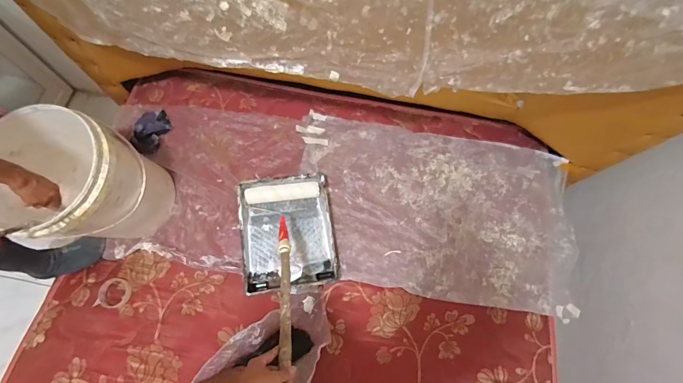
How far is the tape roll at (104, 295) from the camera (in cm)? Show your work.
Endpoints: (97, 293), (131, 293)
Actual size: about 10.3 cm
Size in pixels = 131 - 97 = 34 px
Focal length: about 330 px
Depth = focal length * actual size / size in pixels = 330 * 10.3 / 34 = 100.0 cm
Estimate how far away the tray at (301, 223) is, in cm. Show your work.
Endpoints: (292, 175), (293, 293)
Actual size: about 37.9 cm
Size in pixels = sqrt((293 - 292)^2 + (293 - 175)^2) = 118 px
Depth = focal length * actual size / size in pixels = 330 * 37.9 / 118 = 106.0 cm
